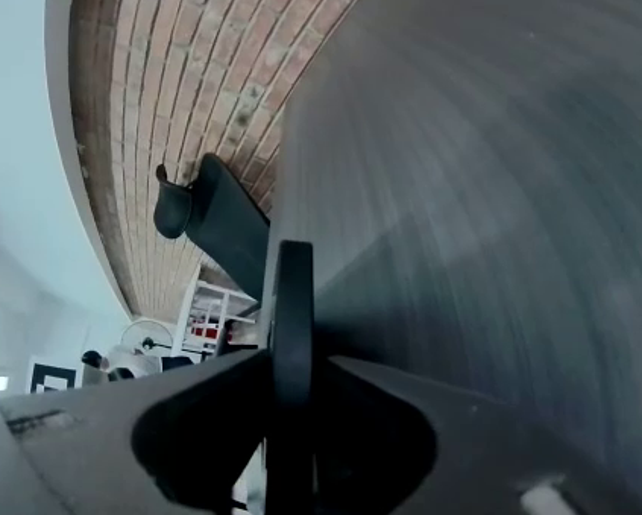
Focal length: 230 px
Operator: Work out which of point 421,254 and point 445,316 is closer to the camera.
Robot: point 445,316
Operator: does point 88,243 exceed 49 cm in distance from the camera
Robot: yes
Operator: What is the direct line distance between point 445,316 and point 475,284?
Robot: 2.0 cm
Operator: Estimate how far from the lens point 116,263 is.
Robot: 144.9 cm
